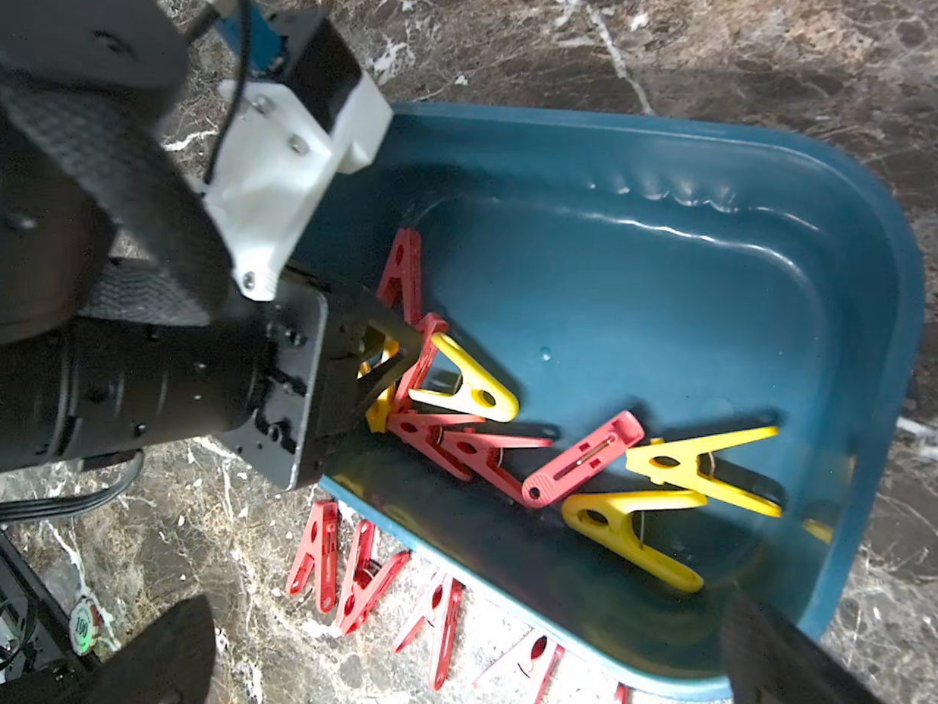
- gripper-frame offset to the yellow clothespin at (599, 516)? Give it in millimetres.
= 58 right, then 78 down, then 102 forward
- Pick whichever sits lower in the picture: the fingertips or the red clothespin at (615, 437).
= The fingertips
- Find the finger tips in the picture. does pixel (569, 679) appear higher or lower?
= Lower
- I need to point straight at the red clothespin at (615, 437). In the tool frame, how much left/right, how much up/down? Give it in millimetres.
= 62 right, then 46 down
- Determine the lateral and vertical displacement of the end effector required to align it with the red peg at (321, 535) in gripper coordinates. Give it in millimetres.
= 83 left, then 142 down
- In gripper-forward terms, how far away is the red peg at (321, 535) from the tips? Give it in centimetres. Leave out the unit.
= 15.0
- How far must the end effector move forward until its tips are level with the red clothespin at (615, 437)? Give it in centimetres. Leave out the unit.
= 11.0
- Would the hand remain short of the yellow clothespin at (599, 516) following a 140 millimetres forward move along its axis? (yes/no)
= No
